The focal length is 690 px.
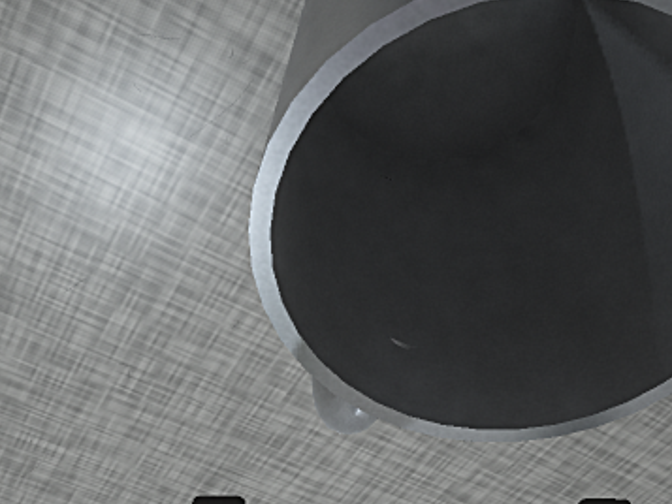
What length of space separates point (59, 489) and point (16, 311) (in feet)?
0.307

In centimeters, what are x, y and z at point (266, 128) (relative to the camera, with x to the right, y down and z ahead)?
(-2.1, -3.7, 20.6)

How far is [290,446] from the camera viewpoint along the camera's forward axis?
281 mm

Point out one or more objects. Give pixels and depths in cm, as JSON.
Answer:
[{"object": "mug", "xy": [516, 177], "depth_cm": 18.3}]

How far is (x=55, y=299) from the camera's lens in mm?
243

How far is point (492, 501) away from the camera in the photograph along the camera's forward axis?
297 millimetres

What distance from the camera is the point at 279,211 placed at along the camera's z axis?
0.358 ft

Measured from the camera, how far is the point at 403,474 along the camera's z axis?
28.9 cm

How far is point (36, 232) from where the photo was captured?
0.748 feet

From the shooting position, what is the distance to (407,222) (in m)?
0.171

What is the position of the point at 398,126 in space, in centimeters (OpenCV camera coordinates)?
(1.8, -3.7, 20.0)

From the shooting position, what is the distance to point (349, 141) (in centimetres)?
19.1
